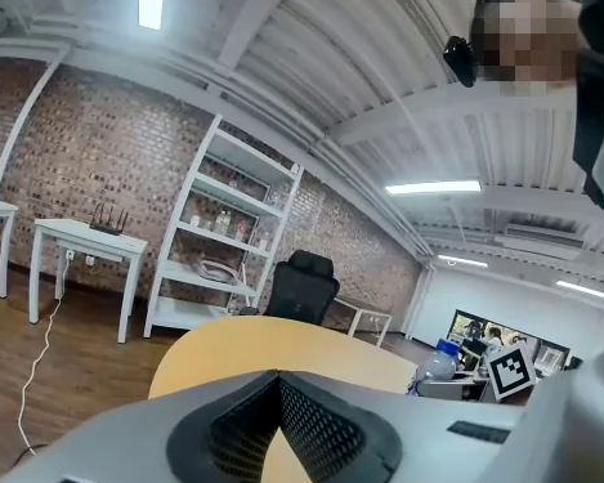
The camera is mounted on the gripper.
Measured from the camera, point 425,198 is 10 ft away.
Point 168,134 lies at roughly 5 ft from the camera.
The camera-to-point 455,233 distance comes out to 12 ft.
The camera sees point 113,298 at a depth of 5 ft.
